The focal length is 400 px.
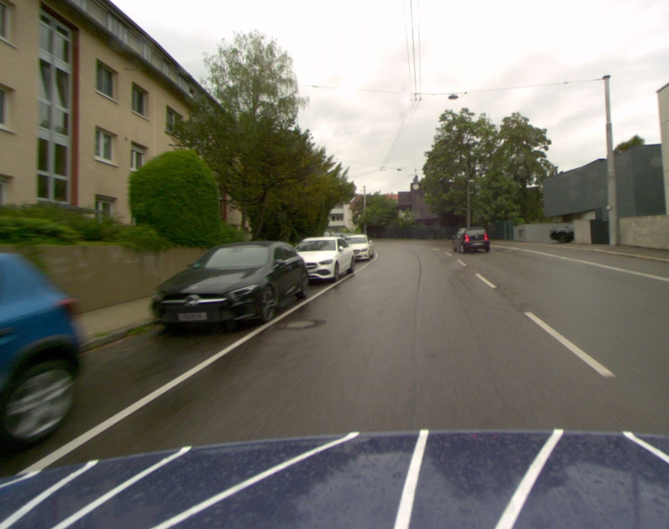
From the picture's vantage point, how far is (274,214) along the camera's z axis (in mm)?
22827

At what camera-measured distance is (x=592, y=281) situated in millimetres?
9553

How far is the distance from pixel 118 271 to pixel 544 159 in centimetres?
4241

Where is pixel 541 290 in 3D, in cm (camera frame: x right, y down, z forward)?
(513, 69, 903)

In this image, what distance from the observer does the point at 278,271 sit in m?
8.24

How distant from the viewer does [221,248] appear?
1395 cm

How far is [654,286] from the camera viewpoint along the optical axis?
813cm

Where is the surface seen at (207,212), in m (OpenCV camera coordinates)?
(-3.45, -1.55, 12.60)

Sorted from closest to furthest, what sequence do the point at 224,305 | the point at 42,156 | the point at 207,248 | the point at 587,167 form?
1. the point at 224,305
2. the point at 207,248
3. the point at 42,156
4. the point at 587,167

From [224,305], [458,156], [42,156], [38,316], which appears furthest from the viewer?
[458,156]

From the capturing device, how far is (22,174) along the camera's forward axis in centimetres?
1514

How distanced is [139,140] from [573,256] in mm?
20714

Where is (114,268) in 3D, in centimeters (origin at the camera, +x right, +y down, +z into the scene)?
(-438, 3, 965)

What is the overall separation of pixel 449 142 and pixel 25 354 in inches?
1728

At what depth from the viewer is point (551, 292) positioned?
348 inches

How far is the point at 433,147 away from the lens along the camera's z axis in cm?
4270

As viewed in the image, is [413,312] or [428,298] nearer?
[413,312]

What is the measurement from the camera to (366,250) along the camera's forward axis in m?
22.1

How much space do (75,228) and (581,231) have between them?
22657mm

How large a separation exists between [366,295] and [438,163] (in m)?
35.2

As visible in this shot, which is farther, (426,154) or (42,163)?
(426,154)

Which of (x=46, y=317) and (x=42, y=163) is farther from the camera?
(x=42, y=163)

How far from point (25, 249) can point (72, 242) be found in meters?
0.93
